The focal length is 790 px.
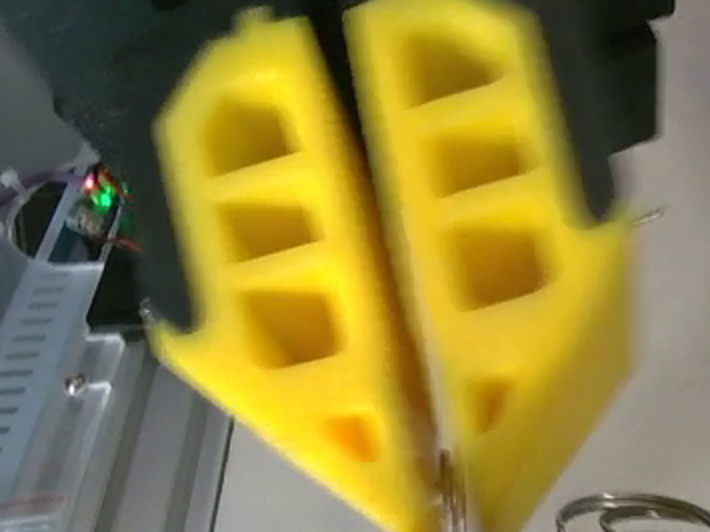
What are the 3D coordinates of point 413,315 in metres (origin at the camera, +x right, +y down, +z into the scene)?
(0.007, 0.006, 0.094)

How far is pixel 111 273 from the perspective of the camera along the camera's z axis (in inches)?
16.82

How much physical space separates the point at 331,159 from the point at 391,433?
0.106 ft

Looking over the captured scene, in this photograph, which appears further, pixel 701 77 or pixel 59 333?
pixel 701 77

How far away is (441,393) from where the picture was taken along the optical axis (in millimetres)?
82

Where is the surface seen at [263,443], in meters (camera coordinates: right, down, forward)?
(-0.040, 0.078, 0.349)

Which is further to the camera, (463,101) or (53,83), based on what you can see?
(53,83)

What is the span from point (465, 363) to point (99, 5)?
75 mm

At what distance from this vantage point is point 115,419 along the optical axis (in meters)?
0.369

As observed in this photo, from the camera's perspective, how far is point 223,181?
0.096m

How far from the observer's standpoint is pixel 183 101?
0.101 meters

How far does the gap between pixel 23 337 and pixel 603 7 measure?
1.184 feet

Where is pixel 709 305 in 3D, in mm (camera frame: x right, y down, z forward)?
(171, 18, 363)

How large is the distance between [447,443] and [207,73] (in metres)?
0.054

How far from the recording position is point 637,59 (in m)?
0.134

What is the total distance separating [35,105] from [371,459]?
0.545m

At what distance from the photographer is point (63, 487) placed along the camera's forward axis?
346 millimetres

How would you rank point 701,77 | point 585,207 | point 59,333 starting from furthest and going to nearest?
point 701,77, point 59,333, point 585,207

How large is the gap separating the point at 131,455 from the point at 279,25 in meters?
0.290

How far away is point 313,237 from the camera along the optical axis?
3.84 inches

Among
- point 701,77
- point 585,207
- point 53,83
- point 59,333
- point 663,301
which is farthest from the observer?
point 701,77

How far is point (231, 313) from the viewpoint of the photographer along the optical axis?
0.297 ft

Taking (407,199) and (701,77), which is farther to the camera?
(701,77)
